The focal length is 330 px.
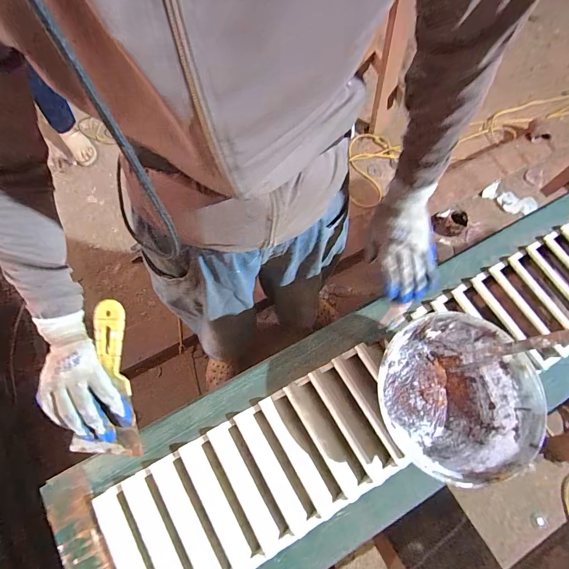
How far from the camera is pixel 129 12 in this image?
0.590 ft

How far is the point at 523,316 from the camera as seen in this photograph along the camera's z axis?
54.6 centimetres

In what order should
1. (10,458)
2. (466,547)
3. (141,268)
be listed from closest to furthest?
(466,547) < (10,458) < (141,268)

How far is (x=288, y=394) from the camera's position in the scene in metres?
0.47

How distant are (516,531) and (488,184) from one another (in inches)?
51.32

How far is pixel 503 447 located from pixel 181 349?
3.263 ft

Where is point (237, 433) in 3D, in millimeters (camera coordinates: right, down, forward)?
(-68, 216, 450)

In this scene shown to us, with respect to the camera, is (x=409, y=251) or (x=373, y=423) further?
(x=409, y=251)

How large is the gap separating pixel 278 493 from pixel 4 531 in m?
0.78

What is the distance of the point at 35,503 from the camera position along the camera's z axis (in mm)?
904

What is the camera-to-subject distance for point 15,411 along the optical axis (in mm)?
1014

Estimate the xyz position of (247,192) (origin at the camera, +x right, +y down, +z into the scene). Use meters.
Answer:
(-0.034, -0.079, 0.305)

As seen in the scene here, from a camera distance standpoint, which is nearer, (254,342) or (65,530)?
(65,530)

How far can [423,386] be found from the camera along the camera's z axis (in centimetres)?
46.7

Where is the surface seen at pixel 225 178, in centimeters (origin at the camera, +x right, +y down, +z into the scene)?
(-4.8, -8.2, 27.2)

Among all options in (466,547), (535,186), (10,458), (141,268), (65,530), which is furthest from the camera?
(535,186)

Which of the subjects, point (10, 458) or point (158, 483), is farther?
point (10, 458)

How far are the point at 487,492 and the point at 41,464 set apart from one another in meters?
1.53

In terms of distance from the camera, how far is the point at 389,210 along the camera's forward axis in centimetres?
53.8

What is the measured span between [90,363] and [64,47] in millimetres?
347

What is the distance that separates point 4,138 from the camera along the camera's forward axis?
0.30m

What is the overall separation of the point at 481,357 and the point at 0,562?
106.2cm

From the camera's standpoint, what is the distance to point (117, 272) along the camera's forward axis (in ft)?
4.40
